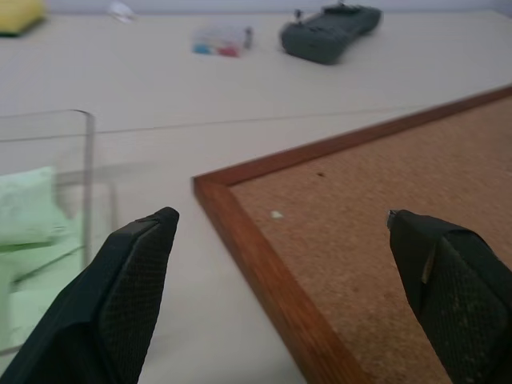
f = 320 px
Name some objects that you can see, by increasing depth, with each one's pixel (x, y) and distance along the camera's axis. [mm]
1. light green packet: [6, 272], 169 mm
2. light green packet: [24, 260], 178 mm
3. light green packet: [26, 198], 201 mm
4. wood-framed cork board: [304, 226], 204 mm
5. dark gray remote controller: [322, 38], 395 mm

